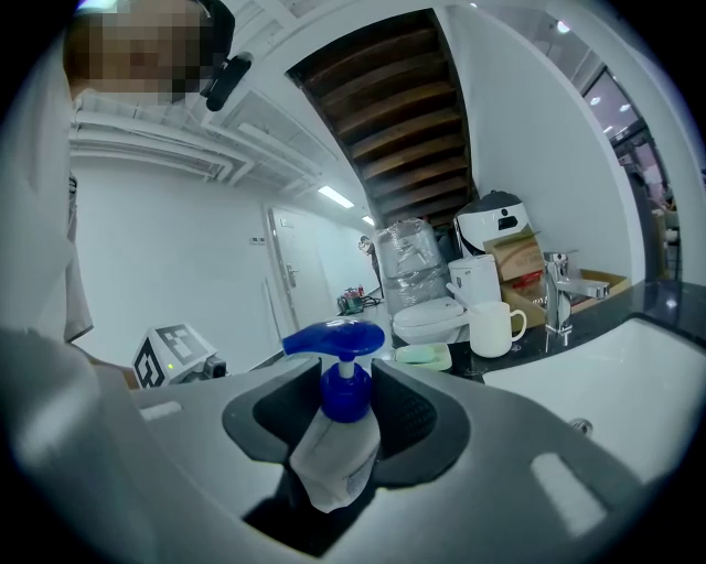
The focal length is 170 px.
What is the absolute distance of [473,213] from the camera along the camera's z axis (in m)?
0.99

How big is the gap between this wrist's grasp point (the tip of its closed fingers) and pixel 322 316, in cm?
265.3

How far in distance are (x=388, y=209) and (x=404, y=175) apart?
47.6 cm

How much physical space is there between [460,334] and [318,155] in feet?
8.34

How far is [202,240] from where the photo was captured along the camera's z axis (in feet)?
4.30

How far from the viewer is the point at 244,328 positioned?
152.9 cm

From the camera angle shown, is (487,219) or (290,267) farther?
(290,267)

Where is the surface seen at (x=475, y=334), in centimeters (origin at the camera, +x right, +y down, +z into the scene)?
(25.3, 11.4, 28.0)

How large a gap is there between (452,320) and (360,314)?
2.25 m

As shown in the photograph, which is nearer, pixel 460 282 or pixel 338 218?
pixel 460 282

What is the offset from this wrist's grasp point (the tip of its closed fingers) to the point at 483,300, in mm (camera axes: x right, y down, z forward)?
(740, 69, 662)

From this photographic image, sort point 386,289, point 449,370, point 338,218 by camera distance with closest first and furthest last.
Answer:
point 449,370 < point 386,289 < point 338,218

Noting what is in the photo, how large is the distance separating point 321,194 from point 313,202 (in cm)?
21.9

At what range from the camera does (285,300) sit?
2.09 metres

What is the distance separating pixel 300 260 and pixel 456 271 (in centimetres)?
210.4

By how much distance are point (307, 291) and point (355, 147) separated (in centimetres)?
197.8

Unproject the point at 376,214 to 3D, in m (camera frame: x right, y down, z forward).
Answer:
(0.354, -0.847, 2.115)

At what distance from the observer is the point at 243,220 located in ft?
5.79

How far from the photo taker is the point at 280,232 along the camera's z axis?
2229 millimetres

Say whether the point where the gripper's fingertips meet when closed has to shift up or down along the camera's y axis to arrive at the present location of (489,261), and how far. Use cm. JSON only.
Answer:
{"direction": "up", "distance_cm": 14.2}

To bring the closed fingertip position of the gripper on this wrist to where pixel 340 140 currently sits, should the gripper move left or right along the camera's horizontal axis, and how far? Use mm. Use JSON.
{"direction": "left", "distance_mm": 85}

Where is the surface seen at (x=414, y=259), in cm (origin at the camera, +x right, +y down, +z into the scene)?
(50.0, -14.5, 124.5)

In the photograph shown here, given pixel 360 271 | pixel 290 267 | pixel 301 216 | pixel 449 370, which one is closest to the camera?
pixel 449 370

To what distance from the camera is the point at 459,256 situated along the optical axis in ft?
4.54

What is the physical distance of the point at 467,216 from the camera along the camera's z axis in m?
1.05

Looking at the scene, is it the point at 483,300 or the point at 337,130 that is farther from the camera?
the point at 337,130

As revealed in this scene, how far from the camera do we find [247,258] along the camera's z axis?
68.69 inches
